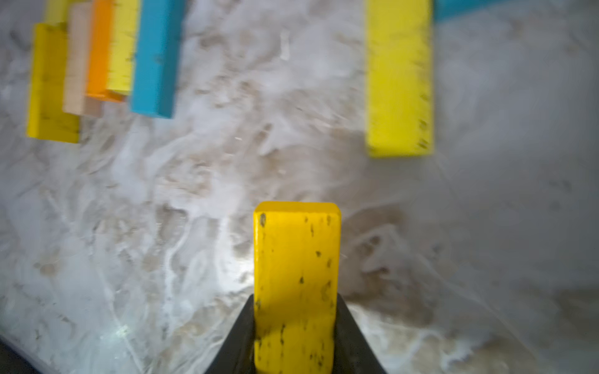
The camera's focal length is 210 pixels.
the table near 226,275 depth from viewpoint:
6.0 inches
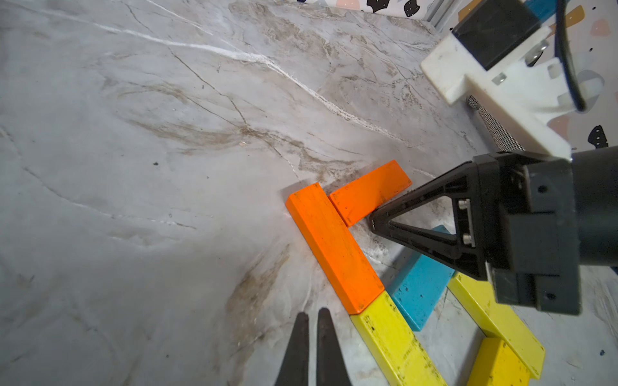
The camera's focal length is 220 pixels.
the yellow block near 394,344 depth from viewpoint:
5.5 inches
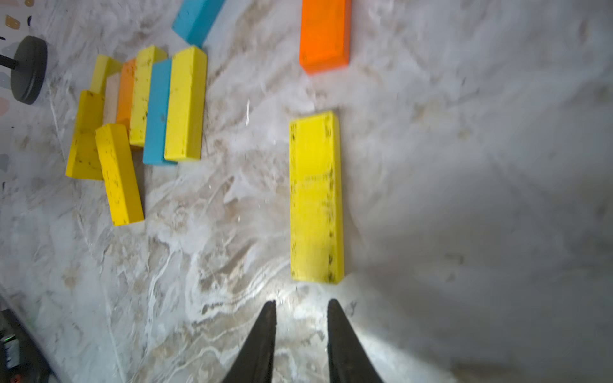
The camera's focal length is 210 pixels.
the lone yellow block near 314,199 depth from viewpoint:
4.8 inches
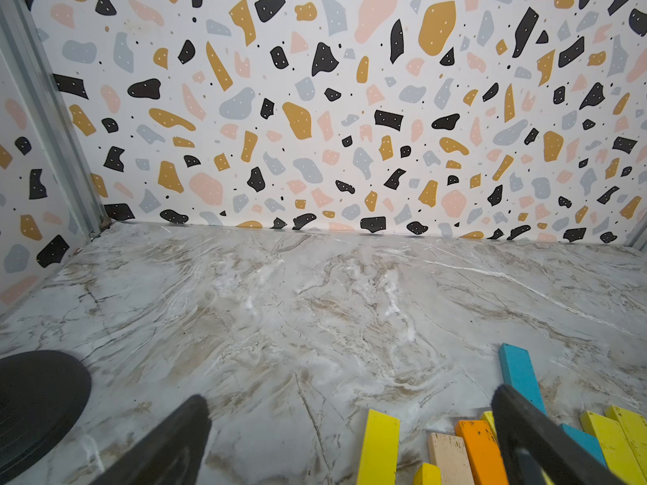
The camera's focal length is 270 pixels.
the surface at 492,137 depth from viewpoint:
20.1 inches
